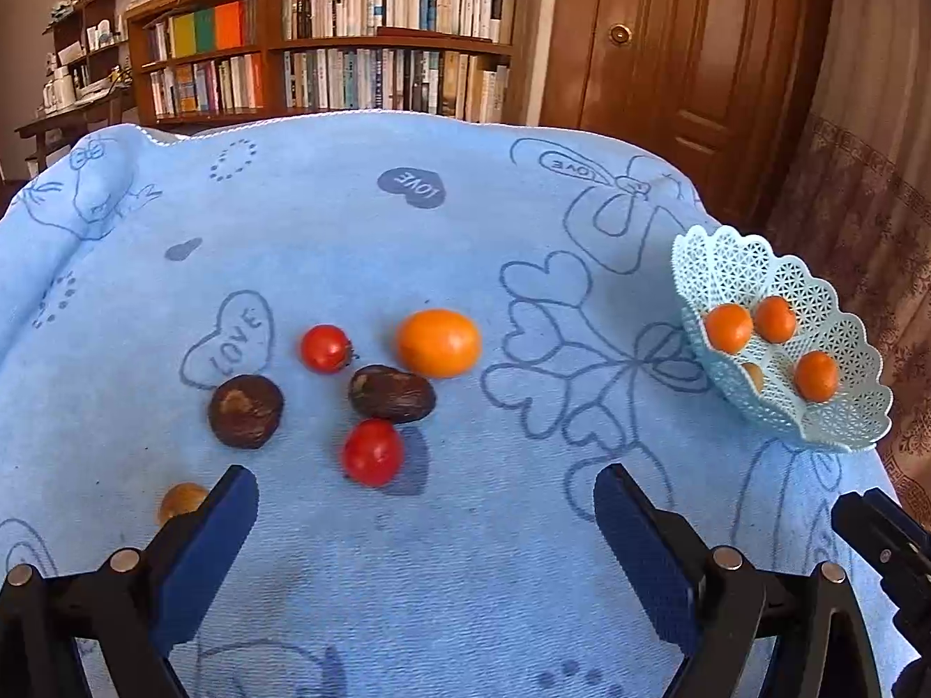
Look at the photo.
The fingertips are 2in off the table.
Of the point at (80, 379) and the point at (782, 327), the point at (782, 327) is higher.
